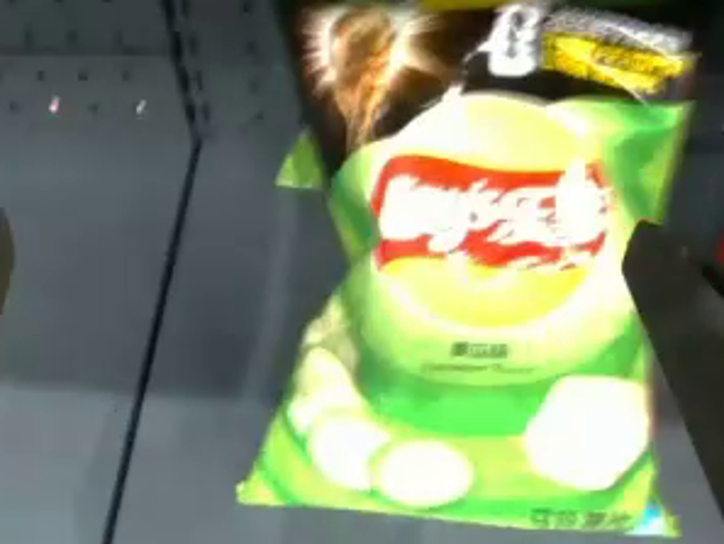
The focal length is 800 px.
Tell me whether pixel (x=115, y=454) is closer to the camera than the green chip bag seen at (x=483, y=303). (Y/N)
N.

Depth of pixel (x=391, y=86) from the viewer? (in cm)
26.2

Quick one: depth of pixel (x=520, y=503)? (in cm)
30.3

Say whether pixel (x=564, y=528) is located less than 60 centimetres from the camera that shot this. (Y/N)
Y.

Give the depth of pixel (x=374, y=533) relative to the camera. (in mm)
332

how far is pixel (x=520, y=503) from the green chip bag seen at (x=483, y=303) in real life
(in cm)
8.7

